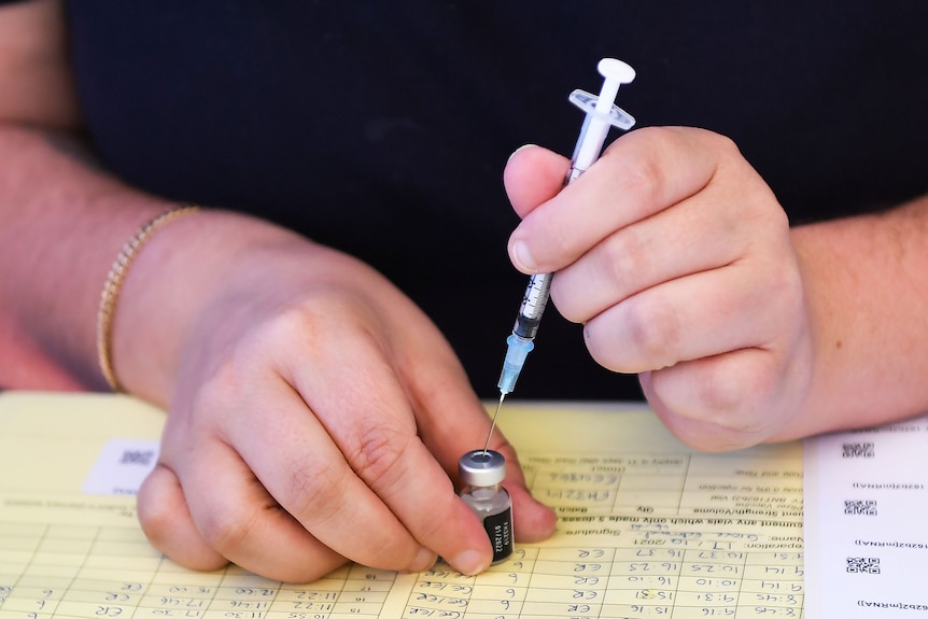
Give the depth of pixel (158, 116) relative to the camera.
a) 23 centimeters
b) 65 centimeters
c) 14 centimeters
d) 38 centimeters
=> b) 65 centimeters
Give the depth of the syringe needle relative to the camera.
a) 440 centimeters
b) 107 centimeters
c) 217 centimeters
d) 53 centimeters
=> d) 53 centimeters
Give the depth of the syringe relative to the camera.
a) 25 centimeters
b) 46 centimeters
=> b) 46 centimeters
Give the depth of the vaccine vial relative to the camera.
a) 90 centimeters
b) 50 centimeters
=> b) 50 centimeters
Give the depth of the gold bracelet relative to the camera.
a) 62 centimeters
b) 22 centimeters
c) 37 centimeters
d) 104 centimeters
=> a) 62 centimeters
